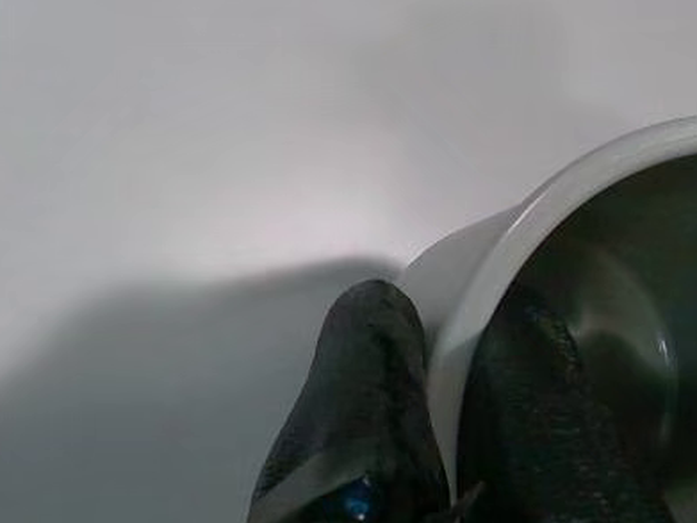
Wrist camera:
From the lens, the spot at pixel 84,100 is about 0.157 metres away.
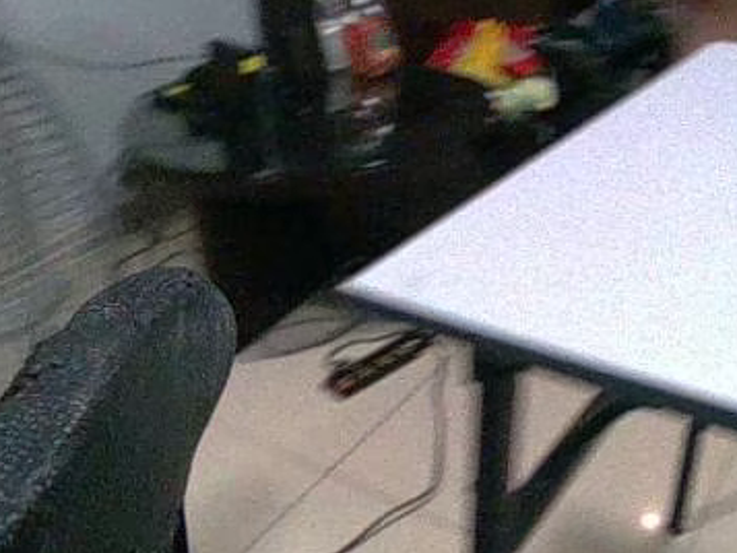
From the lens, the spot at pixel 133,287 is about 0.089 metres away.
